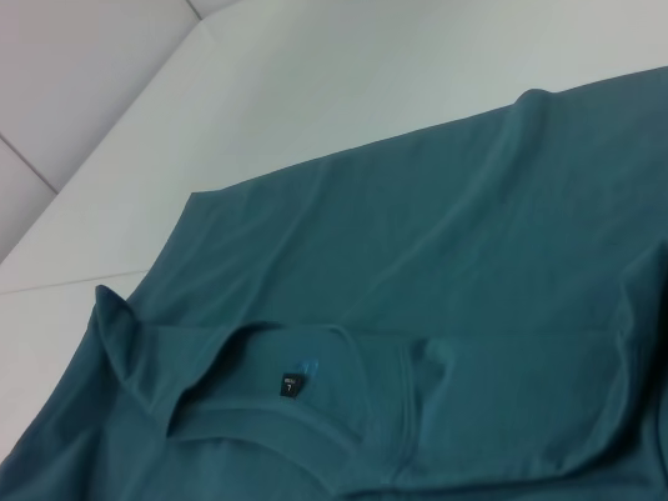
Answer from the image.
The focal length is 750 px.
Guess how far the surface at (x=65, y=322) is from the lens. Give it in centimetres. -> 73 centimetres
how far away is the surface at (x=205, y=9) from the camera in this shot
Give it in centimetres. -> 123 centimetres
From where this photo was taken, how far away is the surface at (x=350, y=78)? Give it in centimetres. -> 75 centimetres
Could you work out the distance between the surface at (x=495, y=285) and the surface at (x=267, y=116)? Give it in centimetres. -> 44 centimetres
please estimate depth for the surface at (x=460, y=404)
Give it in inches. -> 14 inches
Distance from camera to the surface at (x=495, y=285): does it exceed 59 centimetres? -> no
